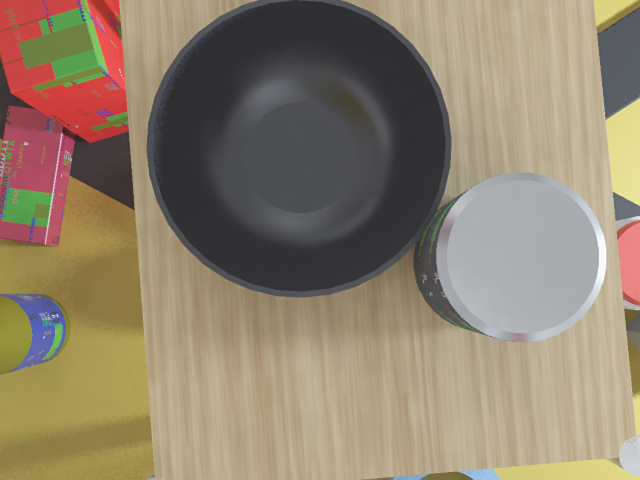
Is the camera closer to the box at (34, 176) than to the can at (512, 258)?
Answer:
no
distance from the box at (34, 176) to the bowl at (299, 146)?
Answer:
37.4 cm
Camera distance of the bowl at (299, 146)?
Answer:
52.8 cm
